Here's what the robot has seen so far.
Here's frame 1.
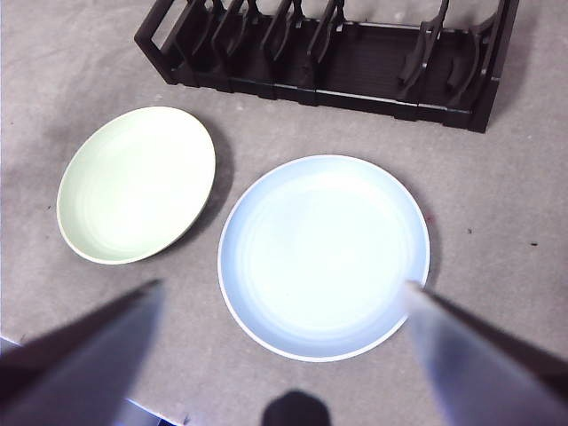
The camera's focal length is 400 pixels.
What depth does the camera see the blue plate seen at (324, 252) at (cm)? Estimated at 39.9cm.
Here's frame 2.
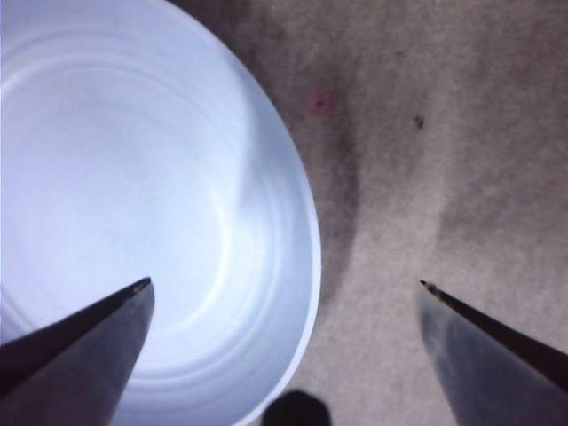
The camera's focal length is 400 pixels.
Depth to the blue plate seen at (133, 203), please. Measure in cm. The camera is 18.7cm from the blue plate seen at (133, 203).
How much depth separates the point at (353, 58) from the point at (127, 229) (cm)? Close to 3.9cm.
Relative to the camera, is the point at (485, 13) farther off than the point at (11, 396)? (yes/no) yes
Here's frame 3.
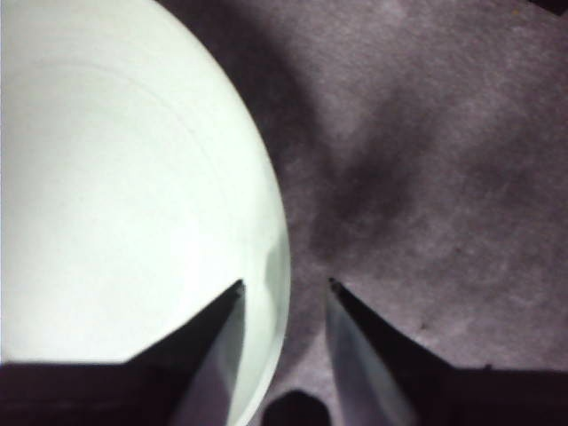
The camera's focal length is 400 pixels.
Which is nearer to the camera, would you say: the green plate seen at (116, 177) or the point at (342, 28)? It looks like the point at (342, 28) is nearer.
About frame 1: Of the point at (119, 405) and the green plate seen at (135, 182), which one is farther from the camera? The green plate seen at (135, 182) lies farther out.
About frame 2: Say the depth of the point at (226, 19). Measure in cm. It's roughly 15.7cm from the lens.
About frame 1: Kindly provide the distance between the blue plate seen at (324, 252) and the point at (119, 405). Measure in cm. Roughly 30.8cm.
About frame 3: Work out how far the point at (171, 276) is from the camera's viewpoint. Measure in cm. Maybe 15.9cm.
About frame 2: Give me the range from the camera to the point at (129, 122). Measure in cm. It's 17.7cm away.
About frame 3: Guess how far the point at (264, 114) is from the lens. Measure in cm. Roughly 14.5cm from the viewpoint.
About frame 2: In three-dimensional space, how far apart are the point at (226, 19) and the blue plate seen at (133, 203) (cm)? roughly 9.1cm
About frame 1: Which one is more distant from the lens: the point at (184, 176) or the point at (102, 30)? The farther one is the point at (102, 30).
